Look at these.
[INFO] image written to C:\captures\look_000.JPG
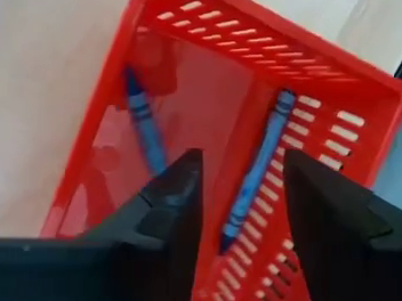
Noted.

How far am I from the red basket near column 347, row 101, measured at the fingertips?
Estimated at 0.073 m.
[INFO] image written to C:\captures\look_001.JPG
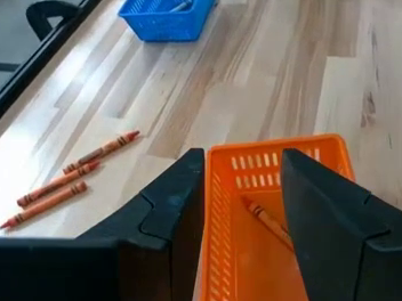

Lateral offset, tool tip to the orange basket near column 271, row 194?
Close to 0.041 m right.
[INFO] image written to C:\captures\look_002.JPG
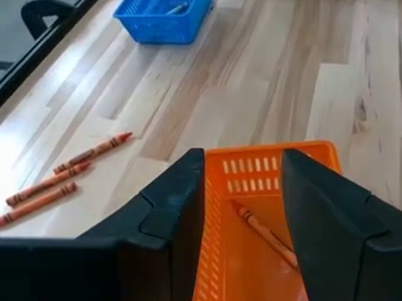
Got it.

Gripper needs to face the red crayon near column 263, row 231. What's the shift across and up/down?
Move 0.031 m right and 0.152 m down to align with the red crayon near column 263, row 231.
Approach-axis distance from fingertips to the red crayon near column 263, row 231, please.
About 0.158 m.
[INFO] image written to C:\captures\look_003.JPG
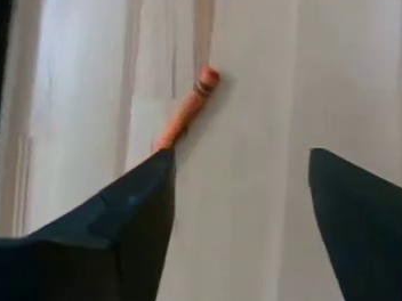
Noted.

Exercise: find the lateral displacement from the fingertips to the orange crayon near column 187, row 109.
Roughly 0.024 m left.
